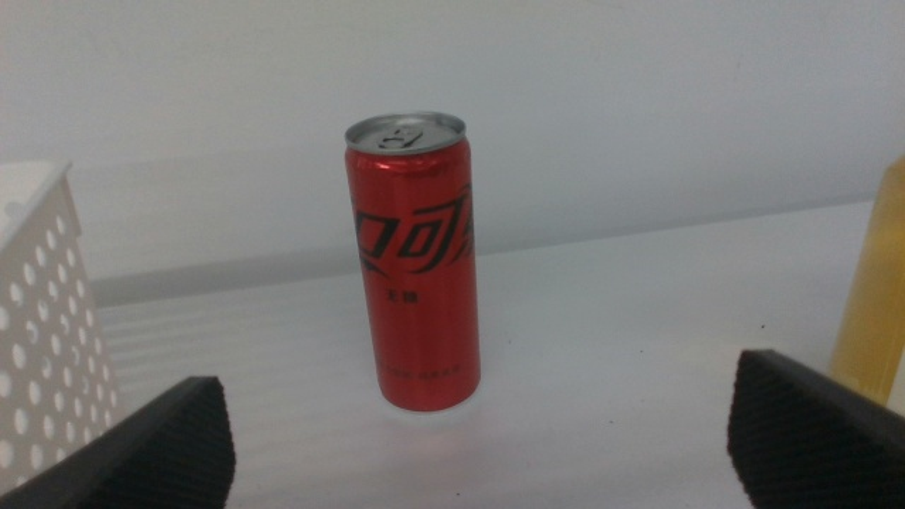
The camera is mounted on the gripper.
**Question:** What two moves in the plane perpendicular to the gripper's axis would put the TCP in line with the red cola can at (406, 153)?
**Answer:** 2.3 centimetres left and 1.1 centimetres up, roughly.

**Question:** how far to the white perforated dustbin from the fingertips
**Answer:** Estimated at 20.6 centimetres.

**Question:** Distance the end effector must still advance to draw even with the bottle?
**Answer:** 14.5 centimetres from the fingertips.

**Question:** How far left or right should I steer the arm to line up with the bottle?
**Answer:** Something like 18.1 centimetres right.

**Question:** Teleop check — nudging the hand 10 centimetres forward, would it still be short of the red cola can?
**Answer:** Yes.

